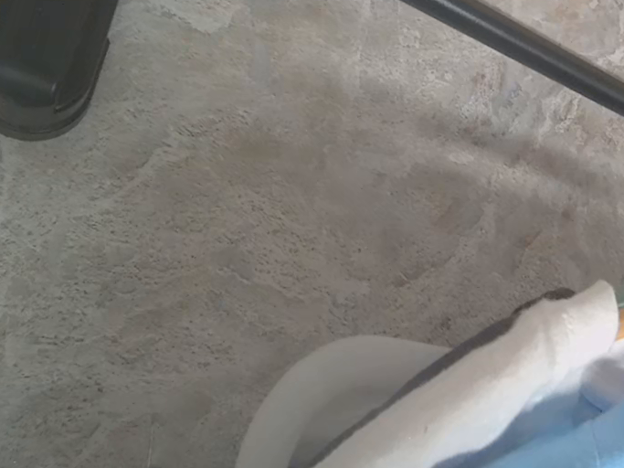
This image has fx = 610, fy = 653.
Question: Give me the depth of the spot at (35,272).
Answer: 241 mm

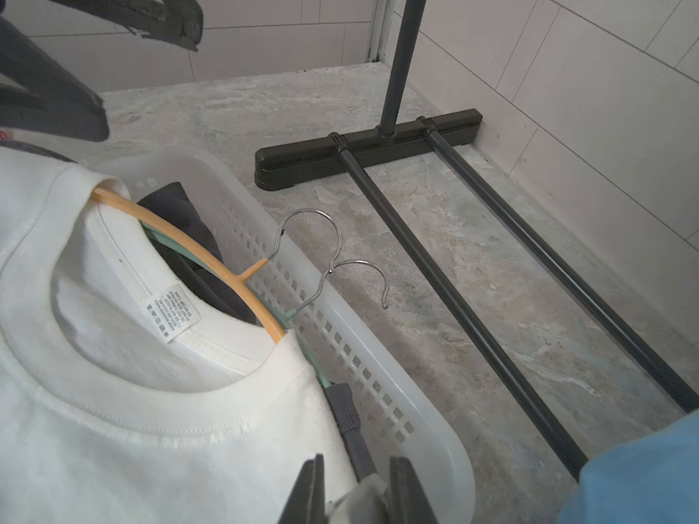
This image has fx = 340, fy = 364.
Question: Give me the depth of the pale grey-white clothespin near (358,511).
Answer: 69 mm

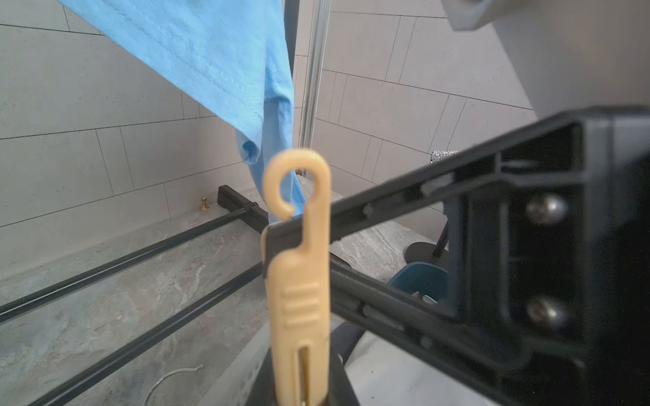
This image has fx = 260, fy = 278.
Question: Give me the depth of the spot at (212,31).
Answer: 149 mm

